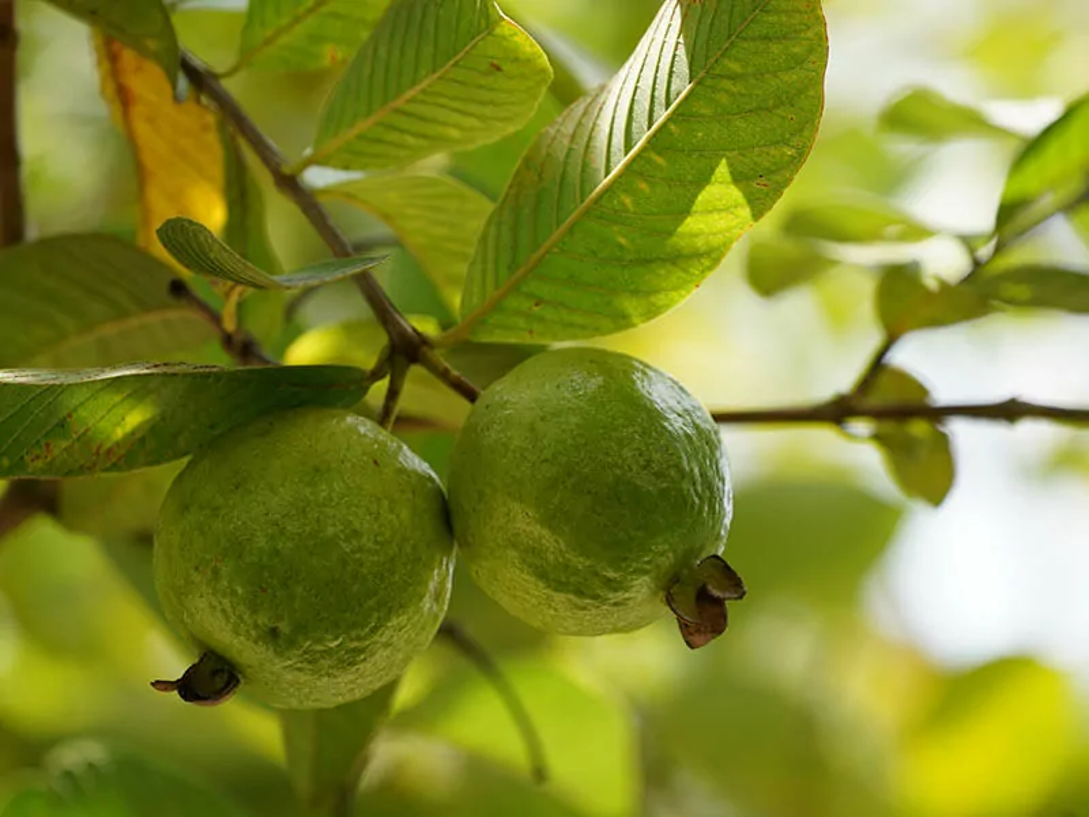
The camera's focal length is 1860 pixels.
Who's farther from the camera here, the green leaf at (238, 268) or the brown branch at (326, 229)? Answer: brown branch
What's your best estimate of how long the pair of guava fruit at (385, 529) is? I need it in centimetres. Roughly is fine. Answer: 12
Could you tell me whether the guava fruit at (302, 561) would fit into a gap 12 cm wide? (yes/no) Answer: Yes
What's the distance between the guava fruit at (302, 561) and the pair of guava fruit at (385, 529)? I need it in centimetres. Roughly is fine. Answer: 2
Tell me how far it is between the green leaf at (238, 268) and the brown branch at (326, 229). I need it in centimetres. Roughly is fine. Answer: 7
